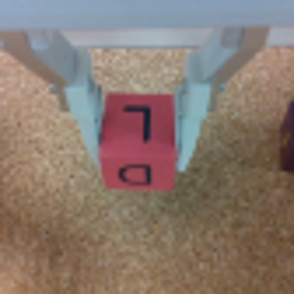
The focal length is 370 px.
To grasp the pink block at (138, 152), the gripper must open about 0.034 meters.
